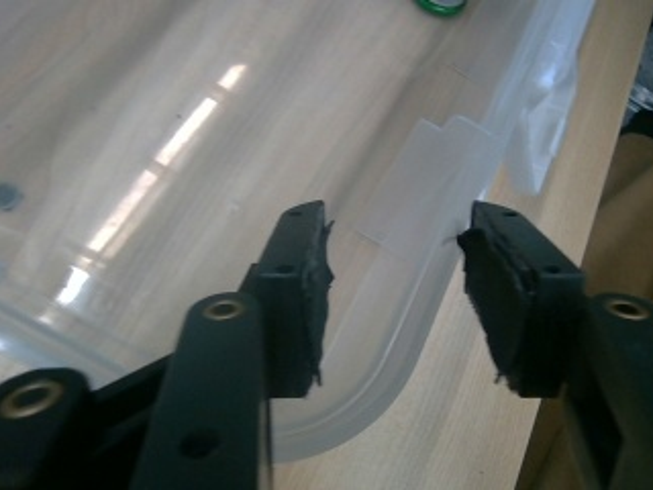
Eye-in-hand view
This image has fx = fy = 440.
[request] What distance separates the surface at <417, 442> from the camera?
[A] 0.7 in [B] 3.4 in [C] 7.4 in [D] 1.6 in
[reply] [C] 7.4 in
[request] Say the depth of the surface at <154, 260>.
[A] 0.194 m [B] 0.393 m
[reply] [A] 0.194 m
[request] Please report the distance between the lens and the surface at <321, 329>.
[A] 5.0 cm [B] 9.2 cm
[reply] [B] 9.2 cm
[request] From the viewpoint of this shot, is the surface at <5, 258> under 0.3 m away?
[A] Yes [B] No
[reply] [A] Yes
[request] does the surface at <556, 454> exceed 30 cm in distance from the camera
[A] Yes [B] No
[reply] [B] No
